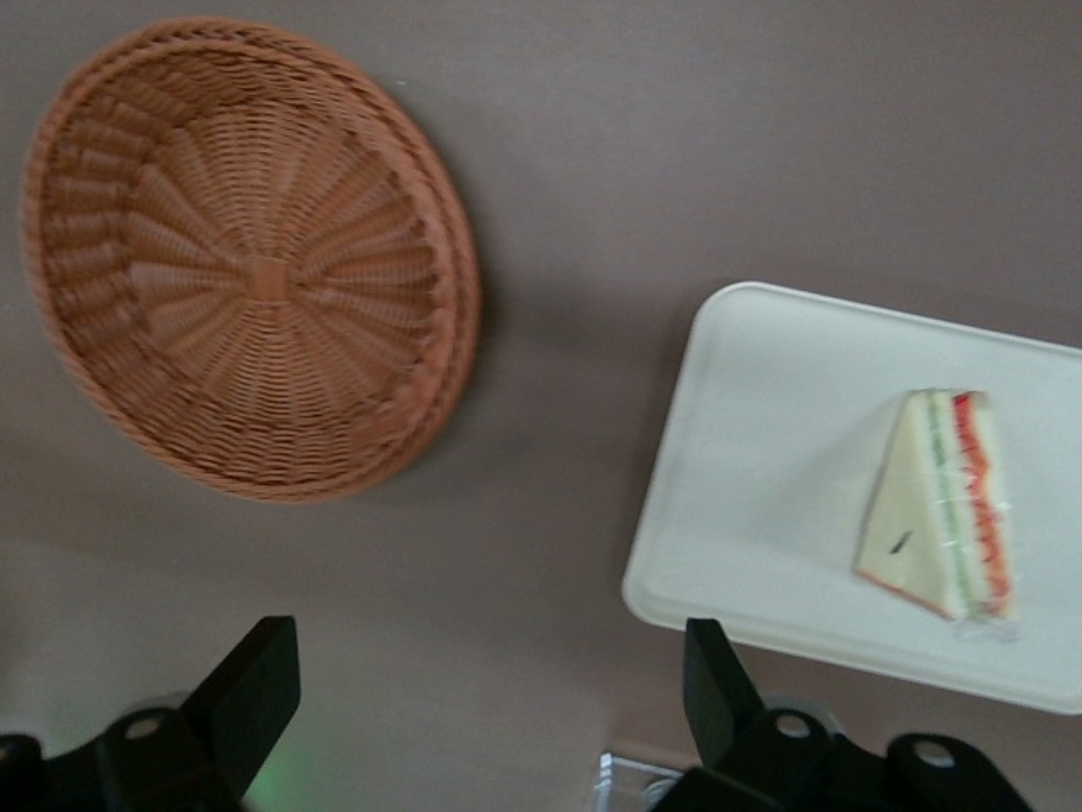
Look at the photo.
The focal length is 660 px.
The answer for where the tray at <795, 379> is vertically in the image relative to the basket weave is down.
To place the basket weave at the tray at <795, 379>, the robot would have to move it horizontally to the right in the image.
